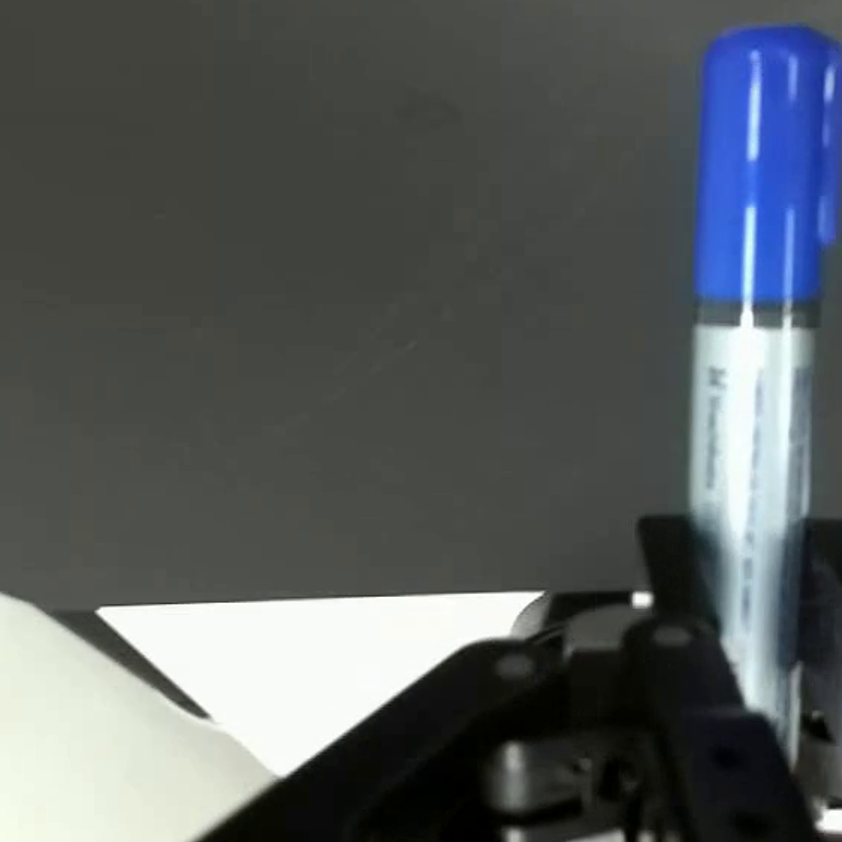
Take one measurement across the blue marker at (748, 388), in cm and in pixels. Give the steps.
True size ≈ 1.6 cm
Opposite edges: (692, 385), (809, 392)
Size in the image = √((809 - 692)² + (392 - 385)²) = 117 px
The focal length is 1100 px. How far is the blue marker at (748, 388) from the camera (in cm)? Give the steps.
Distance = focal length × true size / size in the image = 1100 × 1.6 / 117 = 15.0 cm
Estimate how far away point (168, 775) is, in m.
0.858
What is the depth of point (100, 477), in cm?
55.6
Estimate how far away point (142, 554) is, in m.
0.616
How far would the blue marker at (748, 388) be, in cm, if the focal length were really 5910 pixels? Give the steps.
Distance = focal length × true size / size in the image = 5910 × 1.6 / 117 = 80.8 cm
